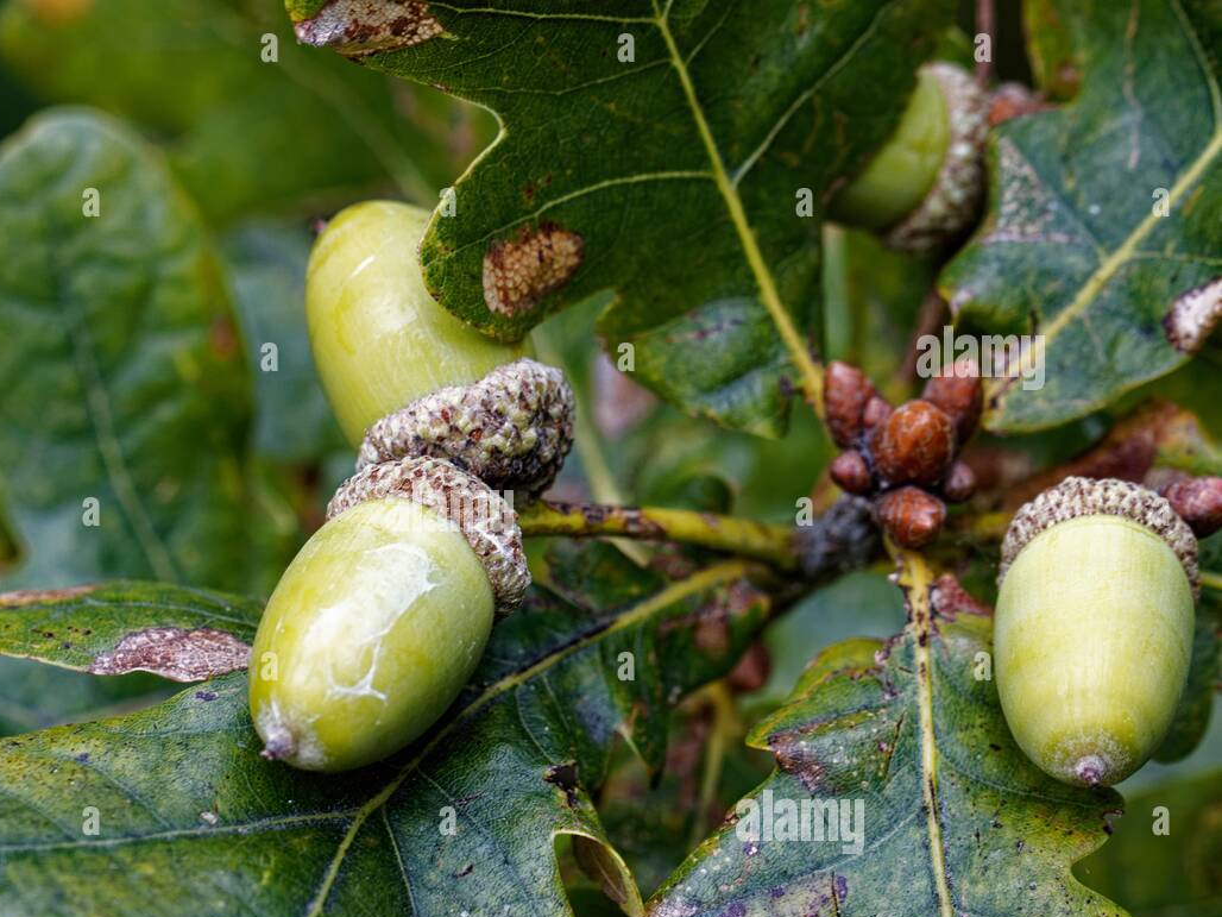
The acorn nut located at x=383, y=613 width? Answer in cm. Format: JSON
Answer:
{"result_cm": 1.5}
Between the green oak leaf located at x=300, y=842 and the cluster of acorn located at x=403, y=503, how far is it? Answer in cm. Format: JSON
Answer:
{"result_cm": 2.6}
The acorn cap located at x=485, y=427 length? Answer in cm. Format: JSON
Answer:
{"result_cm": 1.6}
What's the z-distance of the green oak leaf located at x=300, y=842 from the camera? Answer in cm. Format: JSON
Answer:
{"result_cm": 15.7}
